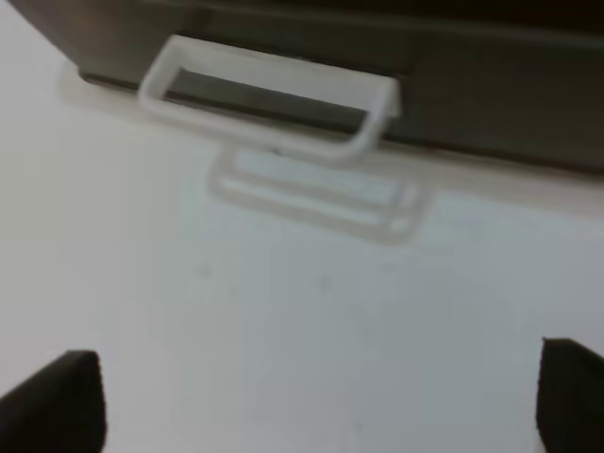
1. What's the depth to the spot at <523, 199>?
Estimated at 0.272 m.
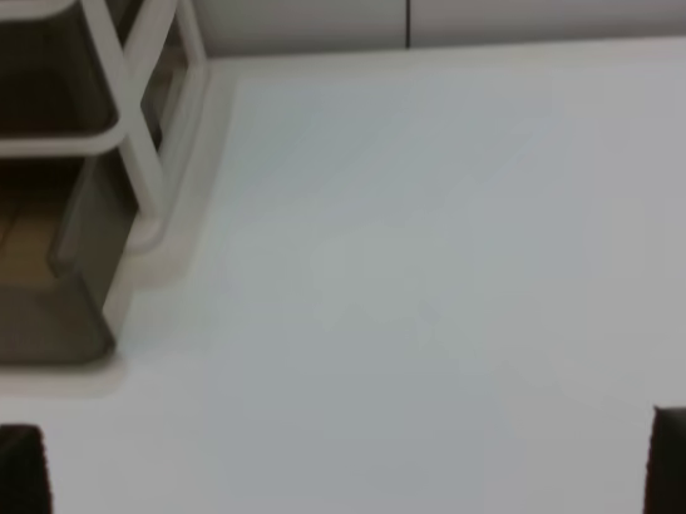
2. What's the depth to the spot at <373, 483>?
Estimated at 0.424 m.
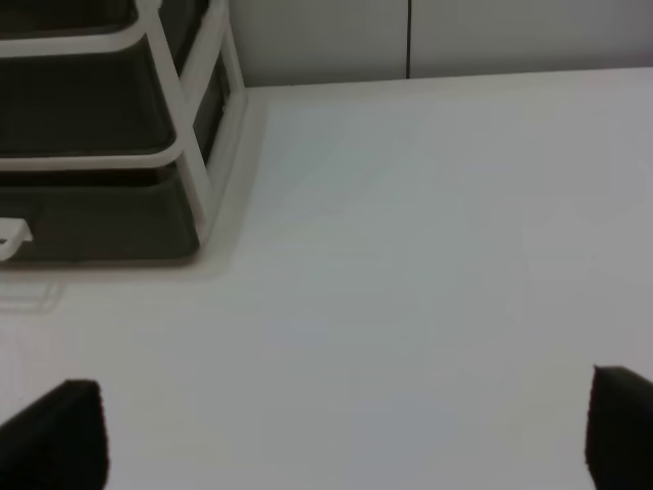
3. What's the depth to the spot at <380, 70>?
Estimated at 0.734 m.
